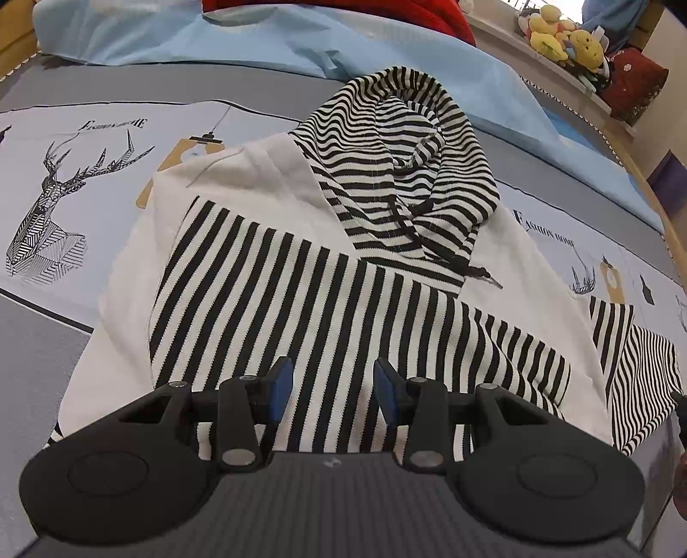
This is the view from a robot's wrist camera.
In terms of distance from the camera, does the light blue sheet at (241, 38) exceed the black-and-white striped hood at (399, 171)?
yes

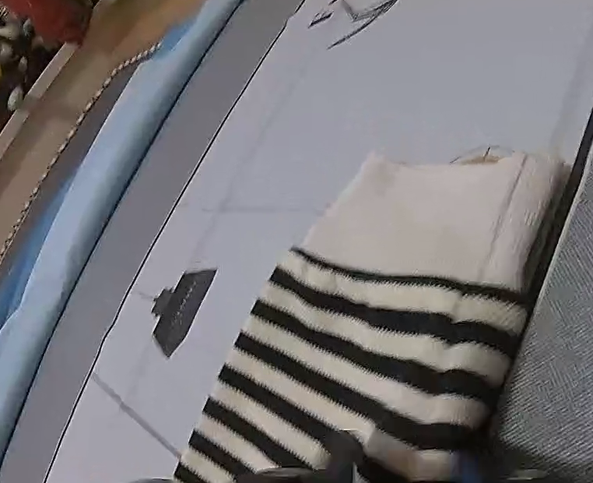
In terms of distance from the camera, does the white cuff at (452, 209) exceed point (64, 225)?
no

